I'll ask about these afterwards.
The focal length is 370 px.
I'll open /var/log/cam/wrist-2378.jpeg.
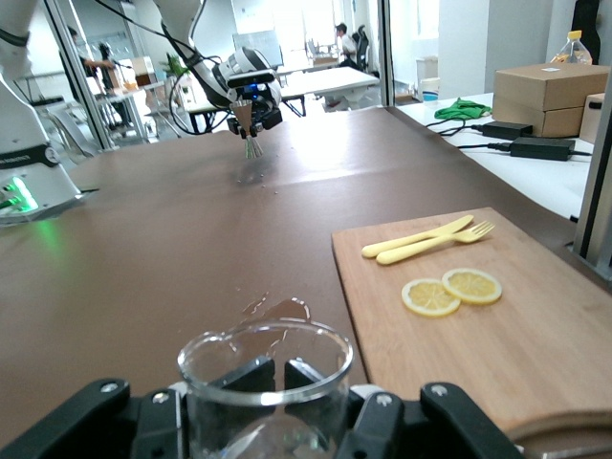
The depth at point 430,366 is 30.5 cm.
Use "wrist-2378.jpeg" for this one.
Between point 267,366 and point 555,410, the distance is 22.8 cm.
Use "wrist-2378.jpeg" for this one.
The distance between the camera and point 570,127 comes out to 81.9 cm.
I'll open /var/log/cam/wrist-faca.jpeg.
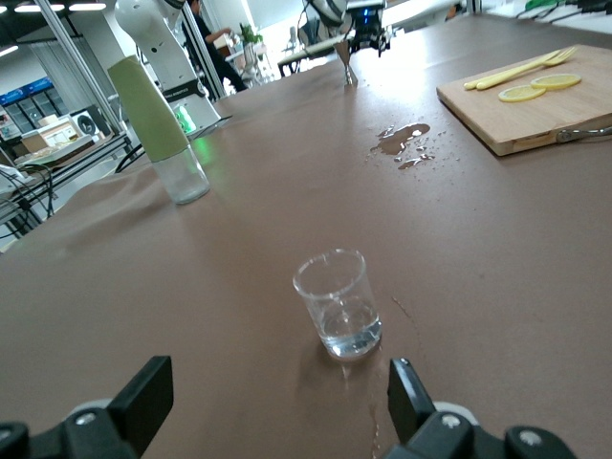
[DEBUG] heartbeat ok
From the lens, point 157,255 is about 49.5 cm away.
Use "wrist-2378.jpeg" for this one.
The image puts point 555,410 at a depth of 25.6 cm.
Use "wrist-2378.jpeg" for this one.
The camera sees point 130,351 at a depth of 40.0 cm.
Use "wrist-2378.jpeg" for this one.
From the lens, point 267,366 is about 15.0 cm away.
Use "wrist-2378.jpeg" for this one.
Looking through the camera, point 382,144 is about 98.1 cm away.
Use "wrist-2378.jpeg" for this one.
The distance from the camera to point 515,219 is 52.7 cm.
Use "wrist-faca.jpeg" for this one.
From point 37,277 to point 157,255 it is 23.4 cm.
